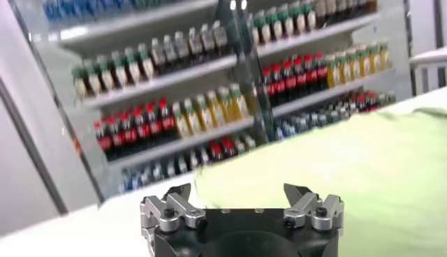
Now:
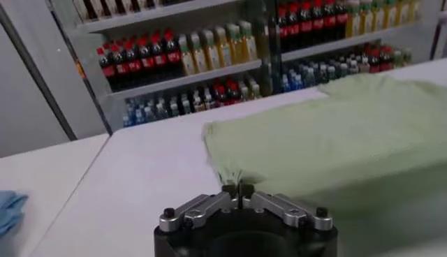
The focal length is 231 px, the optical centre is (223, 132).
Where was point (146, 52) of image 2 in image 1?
[141, 121]
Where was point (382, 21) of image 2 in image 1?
[359, 70]
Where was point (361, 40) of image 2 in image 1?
[344, 88]
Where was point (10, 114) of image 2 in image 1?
[2, 197]
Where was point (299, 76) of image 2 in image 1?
[293, 128]
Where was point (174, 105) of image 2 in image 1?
[172, 169]
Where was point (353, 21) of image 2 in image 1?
[333, 74]
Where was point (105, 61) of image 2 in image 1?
[101, 133]
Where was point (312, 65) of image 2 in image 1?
[304, 116]
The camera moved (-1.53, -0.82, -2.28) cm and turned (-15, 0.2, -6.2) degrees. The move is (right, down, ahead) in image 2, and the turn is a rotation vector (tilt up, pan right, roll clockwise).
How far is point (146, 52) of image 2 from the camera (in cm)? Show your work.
In image 1: (141, 121)
Lens distortion: small
Corrected for the turn = (141, 121) rotated by (15, -0.2, 6.2) degrees = (141, 49)
Parallax in x = 141 − 146 = -5 px, too small to triangulate
Estimated depth ≈ 120.2 cm
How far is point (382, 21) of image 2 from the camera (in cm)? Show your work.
In image 1: (359, 70)
Lens distortion: small
Corrected for the turn = (359, 70) rotated by (15, -0.2, 6.2) degrees = (382, 16)
Parallax in y = 16 − 21 = -5 px, too small to triangulate
Estimated depth ≈ 130.5 cm
